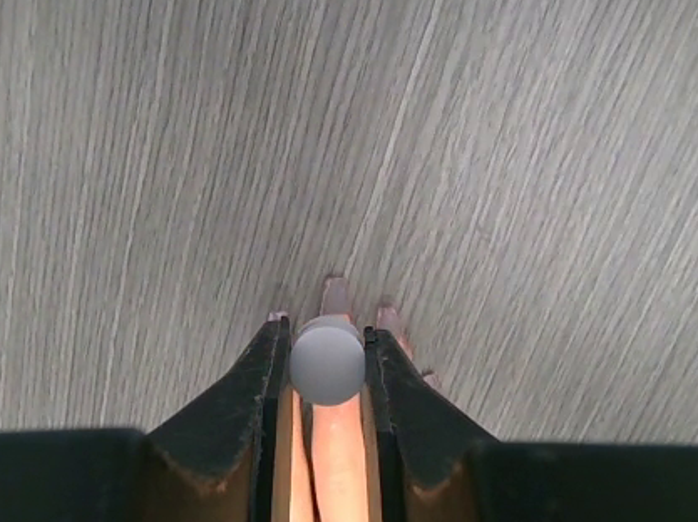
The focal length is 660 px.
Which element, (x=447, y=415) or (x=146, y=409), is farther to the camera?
(x=146, y=409)

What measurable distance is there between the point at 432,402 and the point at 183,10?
13.8 cm

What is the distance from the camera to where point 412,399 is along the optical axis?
99mm

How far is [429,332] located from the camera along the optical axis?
218 millimetres

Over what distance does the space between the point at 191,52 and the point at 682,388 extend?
19.3 centimetres

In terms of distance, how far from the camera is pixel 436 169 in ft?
0.648

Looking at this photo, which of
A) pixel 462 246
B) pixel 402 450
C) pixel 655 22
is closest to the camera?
pixel 402 450

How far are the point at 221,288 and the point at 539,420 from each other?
120mm

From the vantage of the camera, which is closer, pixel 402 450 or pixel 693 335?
pixel 402 450

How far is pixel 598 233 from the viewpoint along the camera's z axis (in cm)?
20.3

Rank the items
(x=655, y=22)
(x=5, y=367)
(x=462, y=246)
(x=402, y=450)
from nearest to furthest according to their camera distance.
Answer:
(x=402, y=450), (x=655, y=22), (x=462, y=246), (x=5, y=367)

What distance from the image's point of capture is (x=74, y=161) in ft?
0.657

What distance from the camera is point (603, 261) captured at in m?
0.207

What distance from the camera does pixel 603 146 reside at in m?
0.193

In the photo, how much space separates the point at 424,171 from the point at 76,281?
11.9 cm

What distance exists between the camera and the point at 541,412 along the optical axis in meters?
0.229

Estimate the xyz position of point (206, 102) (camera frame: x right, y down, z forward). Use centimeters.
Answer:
(-4.2, -4.6, 19.2)

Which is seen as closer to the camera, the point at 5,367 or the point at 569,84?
the point at 569,84

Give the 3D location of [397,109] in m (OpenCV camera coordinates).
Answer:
(0.014, -0.044, 0.191)

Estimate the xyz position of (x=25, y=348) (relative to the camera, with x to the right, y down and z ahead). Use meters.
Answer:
(-0.112, 0.031, 0.226)

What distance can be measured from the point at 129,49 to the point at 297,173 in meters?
0.059

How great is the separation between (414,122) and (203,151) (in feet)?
0.209

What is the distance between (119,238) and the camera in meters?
0.209
